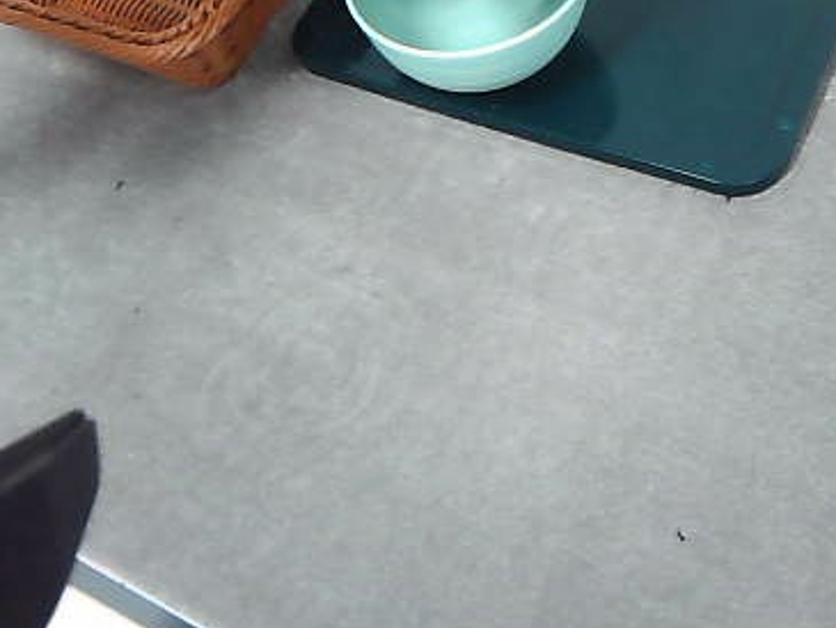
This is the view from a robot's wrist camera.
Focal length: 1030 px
how much distance between gripper fingers and the mint-teal bowl at [466, 24]
Roughly is fine. Reply in plain English. The mint-teal bowl at [466, 24] sits 41cm from the gripper's fingertips.
